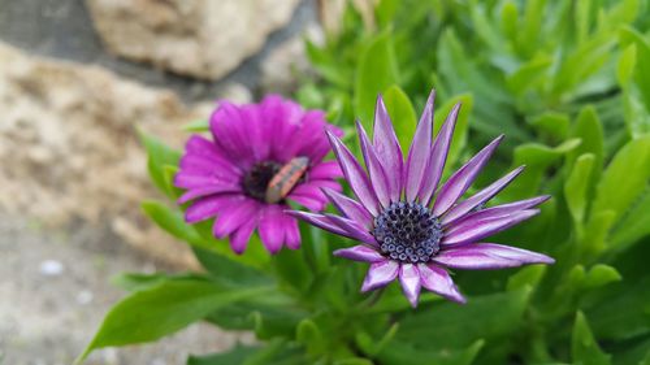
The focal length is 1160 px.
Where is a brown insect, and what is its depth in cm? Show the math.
Pixel: (286, 179)
Edge pixels: (267, 201), (306, 157)
Size in the image = √((306 − 267)² + (201 − 157)²) = 59 px
True size ≈ 1.4 cm
Depth = focal length × true size ÷ size in the image = 1160 × 1.4 ÷ 59 = 27.5 cm
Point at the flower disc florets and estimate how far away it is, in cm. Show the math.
Pixel: (407, 233)
Edge pixels: (375, 220), (440, 247)
Size in the image = √((440 − 375)² + (247 − 220)²) = 70 px
True size ≈ 1.4 cm
Depth = focal length × true size ÷ size in the image = 1160 × 1.4 ÷ 70 = 23.2 cm
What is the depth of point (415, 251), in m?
0.228
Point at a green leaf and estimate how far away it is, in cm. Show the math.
Pixel: (164, 311)
Edge pixels: (79, 357), (268, 289)
Size in the image = √((268 − 79)² + (357 − 289)²) = 201 px
True size ≈ 5.2 cm
Depth = focal length × true size ÷ size in the image = 1160 × 5.2 ÷ 201 = 30.0 cm
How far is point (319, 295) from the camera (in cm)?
30.8
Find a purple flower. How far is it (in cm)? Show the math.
Pixel: (420, 209)
Edge pixels: (334, 152), (553, 261)
Size in the image = √((553 − 334)² + (261 − 152)²) = 245 px
True size ≈ 4.8 cm
Depth = focal length × true size ÷ size in the image = 1160 × 4.8 ÷ 245 = 22.7 cm
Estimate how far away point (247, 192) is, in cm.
27.8
